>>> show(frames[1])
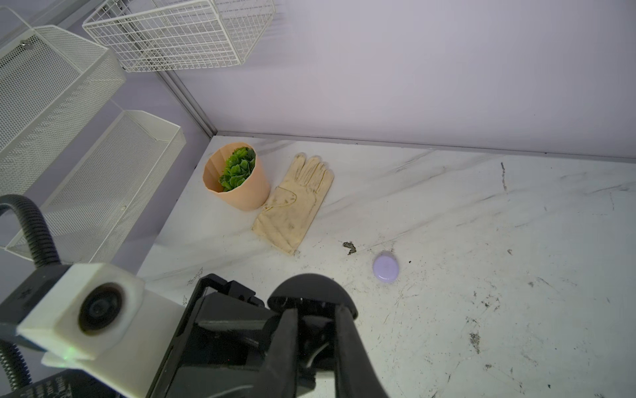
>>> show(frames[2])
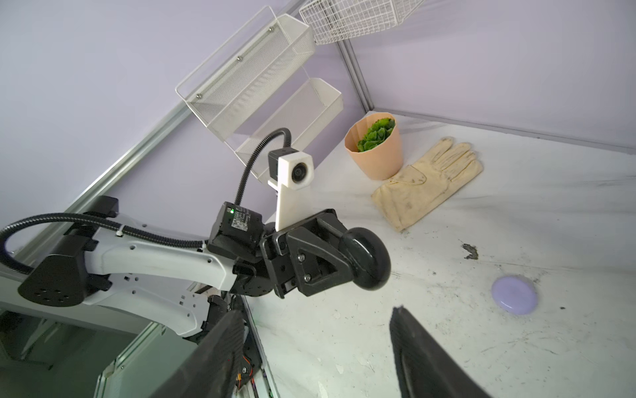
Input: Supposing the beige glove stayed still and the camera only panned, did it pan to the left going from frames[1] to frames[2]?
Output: yes
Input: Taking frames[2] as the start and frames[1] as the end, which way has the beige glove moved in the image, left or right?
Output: left
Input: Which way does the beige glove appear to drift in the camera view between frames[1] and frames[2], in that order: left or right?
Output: right
